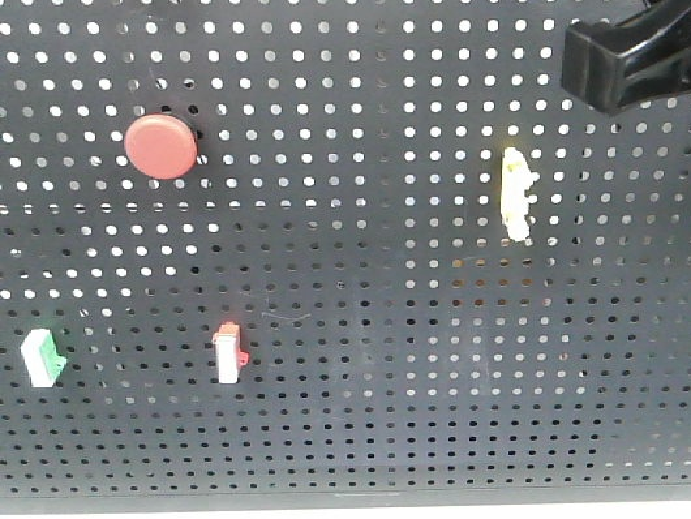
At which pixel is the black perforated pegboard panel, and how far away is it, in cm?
(300, 202), 40.7 cm
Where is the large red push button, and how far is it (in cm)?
(161, 146), 36.4 cm
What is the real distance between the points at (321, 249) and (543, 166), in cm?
15.4
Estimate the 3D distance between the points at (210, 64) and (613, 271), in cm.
29.0
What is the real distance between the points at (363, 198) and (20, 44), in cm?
21.2
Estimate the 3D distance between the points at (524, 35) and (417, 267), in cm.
16.5
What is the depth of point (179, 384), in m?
0.47
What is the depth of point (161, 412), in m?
0.48
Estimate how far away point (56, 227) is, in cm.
40.8
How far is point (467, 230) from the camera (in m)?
0.42
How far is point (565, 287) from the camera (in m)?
0.44
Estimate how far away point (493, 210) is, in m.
0.41
